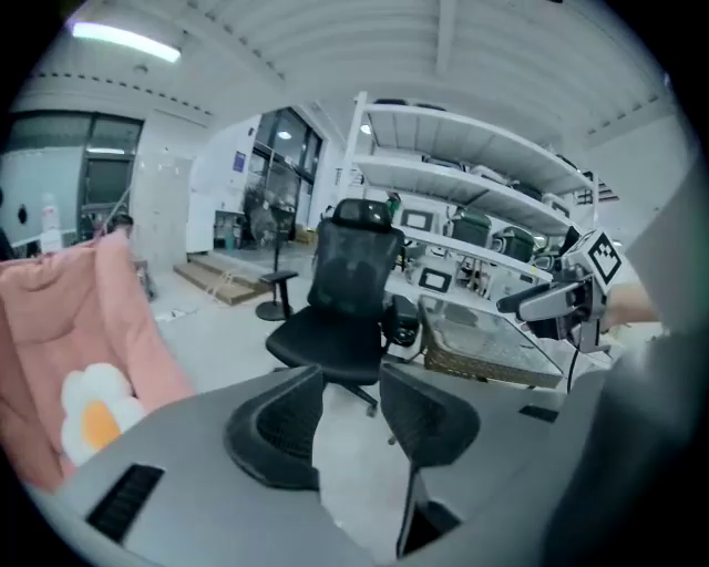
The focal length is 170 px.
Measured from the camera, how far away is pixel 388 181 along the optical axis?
1219 mm

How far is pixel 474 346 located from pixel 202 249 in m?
3.70

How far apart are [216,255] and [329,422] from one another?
3.05m

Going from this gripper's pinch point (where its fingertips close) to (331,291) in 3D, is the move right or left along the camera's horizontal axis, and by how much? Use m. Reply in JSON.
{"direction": "left", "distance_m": 0.110}

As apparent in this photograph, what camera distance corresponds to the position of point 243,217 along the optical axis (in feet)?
10.77

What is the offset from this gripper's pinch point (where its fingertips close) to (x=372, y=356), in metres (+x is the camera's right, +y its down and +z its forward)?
(0.090, 0.245, 0.554)

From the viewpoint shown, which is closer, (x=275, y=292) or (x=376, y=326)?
(x=376, y=326)

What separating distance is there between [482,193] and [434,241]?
0.55m

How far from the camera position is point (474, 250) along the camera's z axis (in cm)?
84.0

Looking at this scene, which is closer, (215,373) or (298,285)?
(215,373)

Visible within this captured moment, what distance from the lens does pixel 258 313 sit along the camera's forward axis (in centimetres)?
153.2

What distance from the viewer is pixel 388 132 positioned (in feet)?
3.51

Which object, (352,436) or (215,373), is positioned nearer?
(352,436)

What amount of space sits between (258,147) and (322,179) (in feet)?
9.59

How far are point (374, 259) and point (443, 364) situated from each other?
2.070 ft

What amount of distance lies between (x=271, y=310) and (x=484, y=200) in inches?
83.35

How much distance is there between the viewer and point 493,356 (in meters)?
0.44

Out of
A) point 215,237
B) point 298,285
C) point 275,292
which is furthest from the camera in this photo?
point 215,237

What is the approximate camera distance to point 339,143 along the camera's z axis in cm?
576.7

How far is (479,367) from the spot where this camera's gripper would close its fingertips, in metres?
0.53

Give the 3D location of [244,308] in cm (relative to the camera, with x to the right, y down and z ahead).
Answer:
(-110.0, 24.9, 158.0)

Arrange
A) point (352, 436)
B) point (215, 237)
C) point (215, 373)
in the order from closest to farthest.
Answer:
point (352, 436) → point (215, 373) → point (215, 237)

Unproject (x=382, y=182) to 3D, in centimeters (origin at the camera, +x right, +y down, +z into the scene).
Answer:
(28.5, -87.8, 128.4)

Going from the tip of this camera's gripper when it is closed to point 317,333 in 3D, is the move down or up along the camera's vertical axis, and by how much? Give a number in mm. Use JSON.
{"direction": "down", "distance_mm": 175}

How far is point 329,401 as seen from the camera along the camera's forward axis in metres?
0.85

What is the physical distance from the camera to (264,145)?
11.215ft

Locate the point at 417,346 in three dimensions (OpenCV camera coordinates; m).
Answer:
(0.518, 0.471, 1.188)
